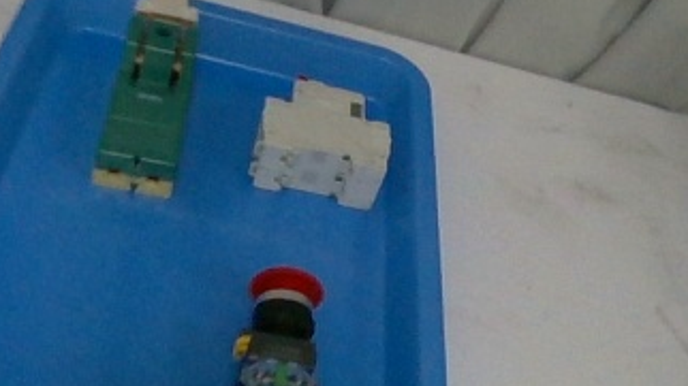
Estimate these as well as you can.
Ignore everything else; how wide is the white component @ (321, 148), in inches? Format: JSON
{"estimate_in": 3.0}

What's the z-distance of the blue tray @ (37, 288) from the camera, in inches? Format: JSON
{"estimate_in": 16.7}

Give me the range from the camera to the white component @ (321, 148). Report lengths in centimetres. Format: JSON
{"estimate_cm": 49.3}

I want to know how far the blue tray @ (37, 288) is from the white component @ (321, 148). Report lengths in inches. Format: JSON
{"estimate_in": 6.9}

